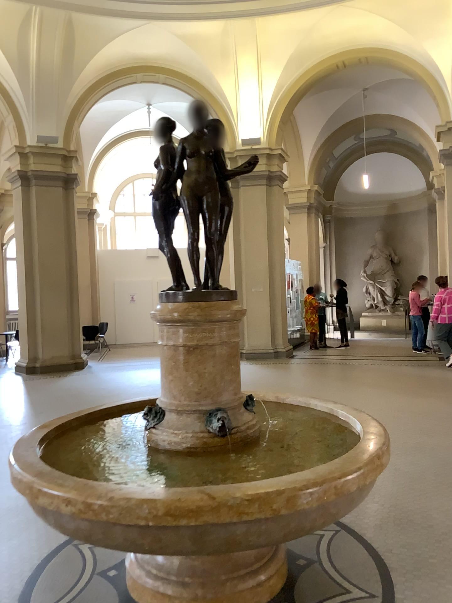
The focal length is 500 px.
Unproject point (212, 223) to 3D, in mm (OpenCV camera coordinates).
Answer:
(-79, -400, 2641)

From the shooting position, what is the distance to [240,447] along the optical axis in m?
2.59

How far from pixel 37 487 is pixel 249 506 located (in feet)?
2.91

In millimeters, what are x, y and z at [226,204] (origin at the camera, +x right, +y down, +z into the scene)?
(-5, -525, 2779)

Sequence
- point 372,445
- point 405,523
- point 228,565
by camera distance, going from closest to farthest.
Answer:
1. point 372,445
2. point 228,565
3. point 405,523

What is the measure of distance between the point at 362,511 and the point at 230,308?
70.8 inches

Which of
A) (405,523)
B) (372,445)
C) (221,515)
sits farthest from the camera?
(405,523)

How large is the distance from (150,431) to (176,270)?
33.5 inches

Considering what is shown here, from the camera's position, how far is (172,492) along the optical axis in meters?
1.87

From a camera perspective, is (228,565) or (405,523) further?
(405,523)

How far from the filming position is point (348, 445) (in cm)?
232

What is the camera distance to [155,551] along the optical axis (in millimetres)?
1919

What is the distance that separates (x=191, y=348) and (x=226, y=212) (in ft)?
2.57

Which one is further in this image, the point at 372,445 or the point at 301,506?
the point at 372,445

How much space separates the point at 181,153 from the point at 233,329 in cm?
97

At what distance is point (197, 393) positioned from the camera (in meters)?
2.58

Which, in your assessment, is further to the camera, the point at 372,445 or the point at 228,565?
the point at 228,565

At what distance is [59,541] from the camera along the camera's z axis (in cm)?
315

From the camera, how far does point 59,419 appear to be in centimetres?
301

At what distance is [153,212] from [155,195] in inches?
3.7

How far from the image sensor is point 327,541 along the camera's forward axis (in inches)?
115

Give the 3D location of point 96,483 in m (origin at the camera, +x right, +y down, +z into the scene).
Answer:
(-0.51, 0.72, 1.97)

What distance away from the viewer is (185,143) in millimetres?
2615
